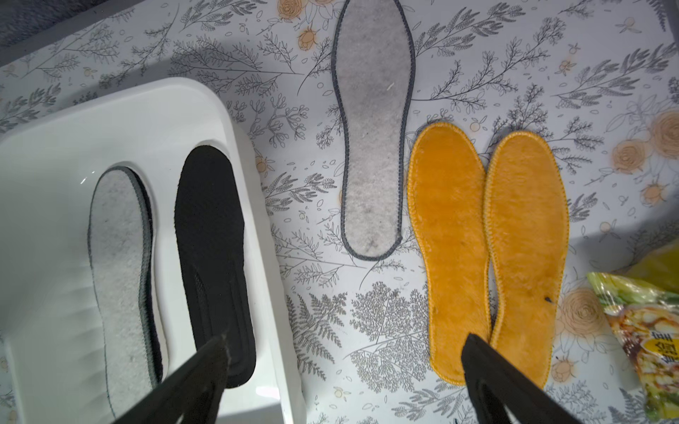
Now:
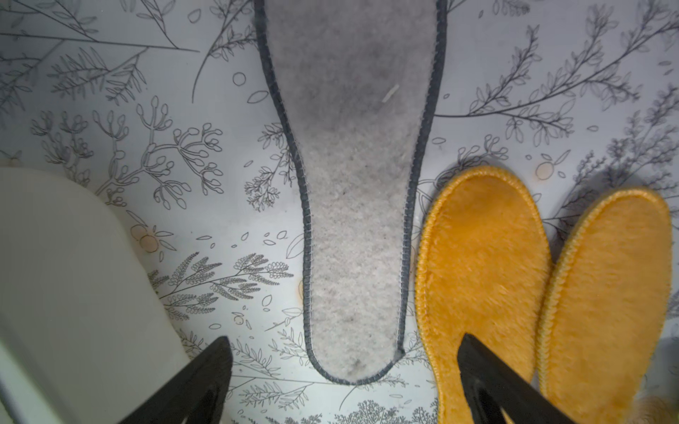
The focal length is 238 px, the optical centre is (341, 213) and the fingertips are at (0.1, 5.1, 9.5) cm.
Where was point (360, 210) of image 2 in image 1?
[375, 142]
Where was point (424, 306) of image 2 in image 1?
[412, 203]
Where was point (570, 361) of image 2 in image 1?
[506, 236]
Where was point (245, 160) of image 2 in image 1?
[318, 122]
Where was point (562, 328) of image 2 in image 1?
[495, 211]
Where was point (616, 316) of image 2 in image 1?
[530, 206]
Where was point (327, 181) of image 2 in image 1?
[359, 128]
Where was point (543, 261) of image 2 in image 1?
[480, 173]
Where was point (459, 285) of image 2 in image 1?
[432, 187]
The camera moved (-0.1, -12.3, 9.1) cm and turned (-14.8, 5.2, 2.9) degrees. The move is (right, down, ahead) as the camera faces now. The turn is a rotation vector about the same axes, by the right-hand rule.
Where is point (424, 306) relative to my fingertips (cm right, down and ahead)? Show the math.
Same point in image 1: (412, 203)
Lens distortion: small
With the camera's turn undone = (412, 203) rotated by (14.8, -5.2, -2.9) degrees = (389, 137)
Disparity in y = 137 − 306 = -169 px
Pixels from centre = 137 − 213 = -76 px
Depth = (focal length × move down − pixels from centre × move ahead) ÷ disparity = (238 × (-12.3) − (-76) × 9.1) ÷ (-169) = (-2927.4 − (-691.6)) ÷ (-169) = -2235.8 ÷ (-169) = 13.2 cm
Right of the camera ≈ 4.6 cm
Down from the camera ≈ 4.8 cm
Offset = (right, down, depth) − fingertips = (4.6, 4.8, 13.2) − (0.1, 5.1, 9.5) = (4.5, -0.3, 3.7) cm
Between the fingers? no
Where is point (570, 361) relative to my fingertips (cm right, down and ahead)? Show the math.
Same point in image 1: (506, 236)
Lens distortion: small
With the camera's turn undone = (506, 236) rotated by (14.8, -5.2, -2.9) degrees = (477, 167)
Disparity in y = 167 − 361 = -194 px
Pixels from centre = 167 − 213 = -46 px
Depth = (focal length × move down − pixels from centre × move ahead) ÷ disparity = (238 × (-12.3) − (-46) × 9.1) ÷ (-194) = (-2927.4 − (-418.6)) ÷ (-194) = -2508.8 ÷ (-194) = 12.9 cm
Right of the camera ≈ 12.5 cm
Down from the camera ≈ 7.5 cm
Offset = (right, down, depth) − fingertips = (12.5, 7.5, 12.9) − (0.1, 5.1, 9.5) = (12.4, 2.4, 3.4) cm
Between the fingers? no
